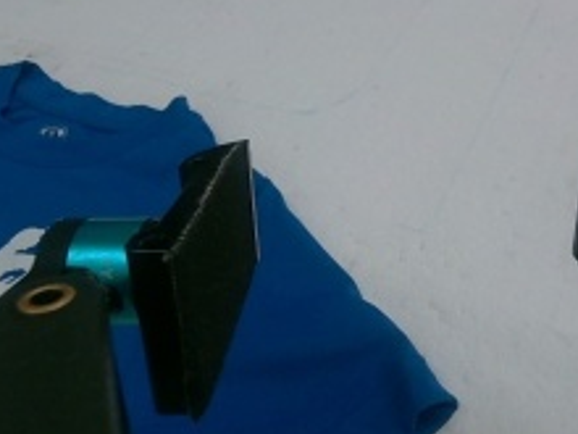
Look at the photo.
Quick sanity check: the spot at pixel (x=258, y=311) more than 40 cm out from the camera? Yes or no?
no
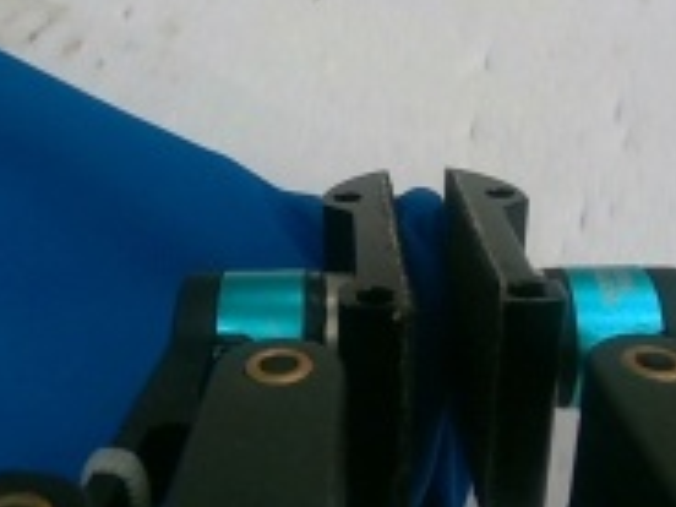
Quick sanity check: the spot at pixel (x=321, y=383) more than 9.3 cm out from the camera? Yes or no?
no
